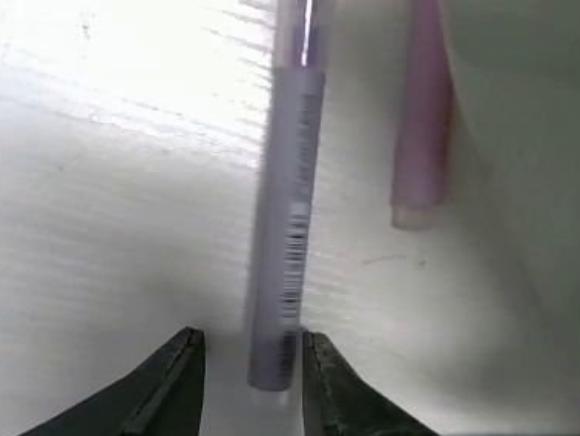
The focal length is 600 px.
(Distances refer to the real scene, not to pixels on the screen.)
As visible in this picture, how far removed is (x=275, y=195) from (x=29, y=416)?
83mm

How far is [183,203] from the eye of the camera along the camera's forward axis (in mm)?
145

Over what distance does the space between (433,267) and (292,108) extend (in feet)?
0.177

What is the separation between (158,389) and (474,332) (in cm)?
9.3

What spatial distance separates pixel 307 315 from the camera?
0.500 ft

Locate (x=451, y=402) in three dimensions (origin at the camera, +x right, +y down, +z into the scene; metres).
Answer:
(0.044, 0.050, 0.161)

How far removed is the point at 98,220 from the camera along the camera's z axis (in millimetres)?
142

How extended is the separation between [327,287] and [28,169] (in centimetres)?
7.7

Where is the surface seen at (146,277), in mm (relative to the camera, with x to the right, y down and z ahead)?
(-35, 14, 145)

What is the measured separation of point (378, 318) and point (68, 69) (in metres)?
0.096

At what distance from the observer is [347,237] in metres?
0.151

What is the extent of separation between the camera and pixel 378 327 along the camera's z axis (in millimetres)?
155

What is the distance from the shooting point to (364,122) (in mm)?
148

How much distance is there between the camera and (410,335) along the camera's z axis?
0.515 feet

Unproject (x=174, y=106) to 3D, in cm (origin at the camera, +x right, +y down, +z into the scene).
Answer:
(-2.7, -2.6, 14.2)

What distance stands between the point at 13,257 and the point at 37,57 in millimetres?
46

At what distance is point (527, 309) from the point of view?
161 millimetres

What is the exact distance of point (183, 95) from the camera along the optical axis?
14.2cm
